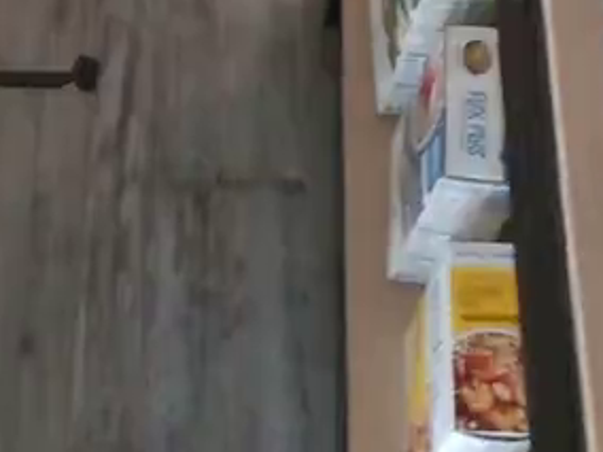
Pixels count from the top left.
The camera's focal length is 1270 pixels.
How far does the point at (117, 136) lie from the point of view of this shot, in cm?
119.3 cm.
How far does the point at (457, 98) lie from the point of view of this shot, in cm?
90.5 cm.
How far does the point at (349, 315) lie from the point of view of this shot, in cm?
106.0 cm.
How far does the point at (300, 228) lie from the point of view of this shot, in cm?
116.5 cm.
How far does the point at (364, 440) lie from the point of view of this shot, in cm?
101.6 cm.
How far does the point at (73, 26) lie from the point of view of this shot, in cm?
124.2 cm.
